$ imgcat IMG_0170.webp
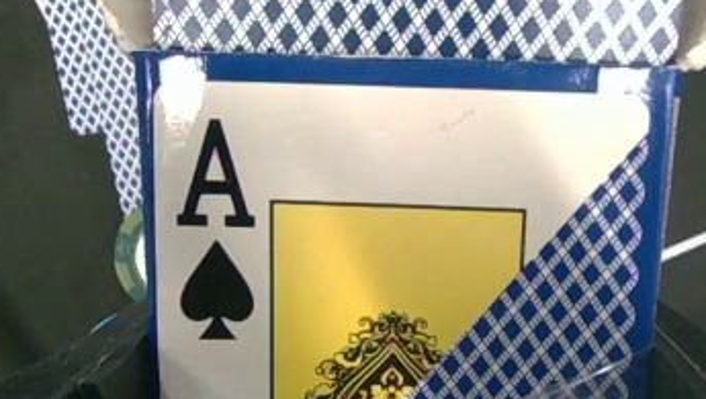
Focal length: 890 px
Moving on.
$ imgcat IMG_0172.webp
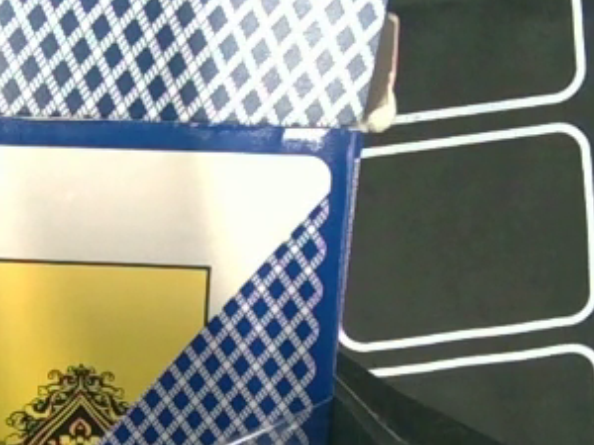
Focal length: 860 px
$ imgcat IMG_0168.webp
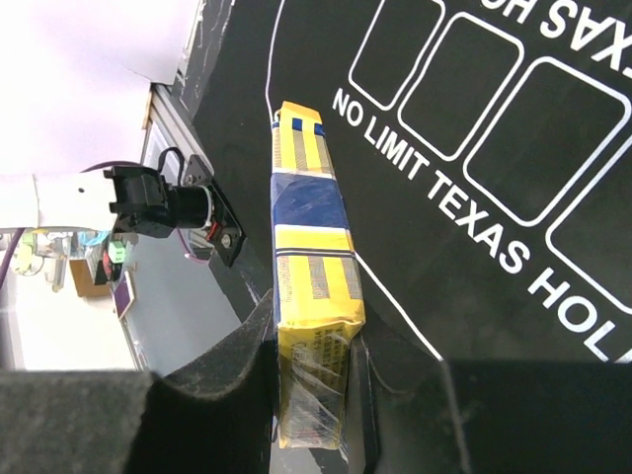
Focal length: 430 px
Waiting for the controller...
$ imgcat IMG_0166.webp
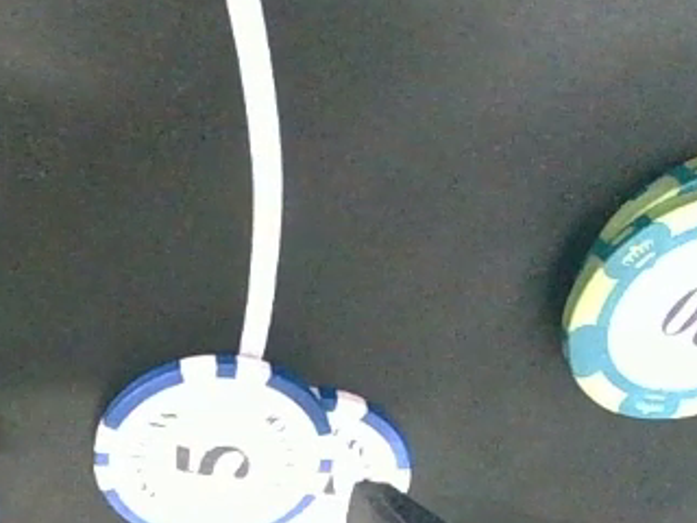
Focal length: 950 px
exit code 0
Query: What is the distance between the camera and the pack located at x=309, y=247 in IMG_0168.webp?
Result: The camera sees the pack located at x=309, y=247 in IMG_0168.webp at a depth of 0.111 m.
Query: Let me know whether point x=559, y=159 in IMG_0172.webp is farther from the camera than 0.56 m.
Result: No.
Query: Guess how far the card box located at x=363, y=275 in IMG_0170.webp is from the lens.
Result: The card box located at x=363, y=275 in IMG_0170.webp sits 0.110 m from the camera.
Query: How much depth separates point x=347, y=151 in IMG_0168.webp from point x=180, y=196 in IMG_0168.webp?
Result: The front-to-back separation from point x=347, y=151 in IMG_0168.webp back to point x=180, y=196 in IMG_0168.webp is 0.174 m.
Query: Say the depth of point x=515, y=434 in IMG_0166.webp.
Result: From where the picture was taken, point x=515, y=434 in IMG_0166.webp is about 0.171 m away.
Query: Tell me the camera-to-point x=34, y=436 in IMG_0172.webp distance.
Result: Relative to the camera, point x=34, y=436 in IMG_0172.webp sits at a depth of 0.107 m.
